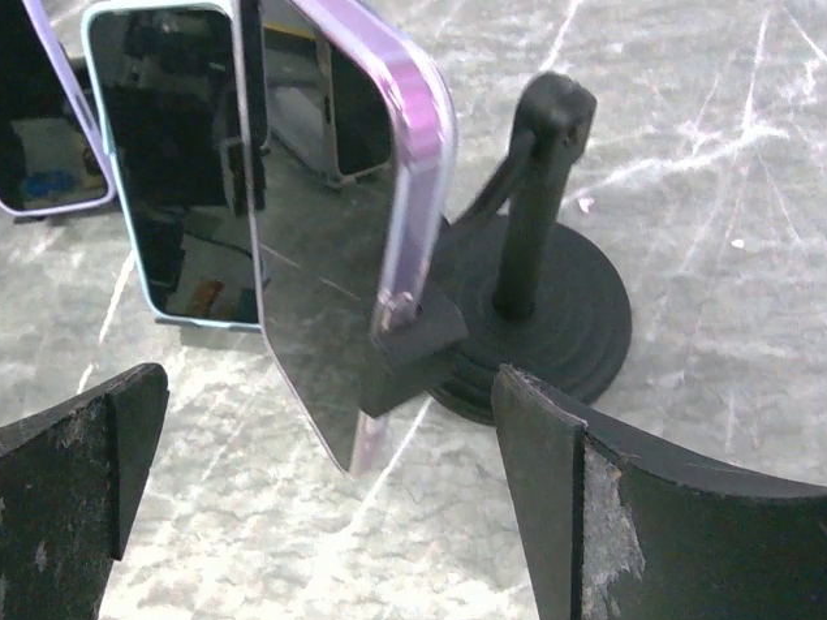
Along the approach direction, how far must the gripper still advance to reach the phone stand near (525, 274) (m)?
0.085 m
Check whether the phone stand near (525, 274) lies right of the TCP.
yes
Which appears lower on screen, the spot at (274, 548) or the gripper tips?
the spot at (274, 548)
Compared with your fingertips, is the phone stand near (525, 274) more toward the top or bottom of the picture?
top
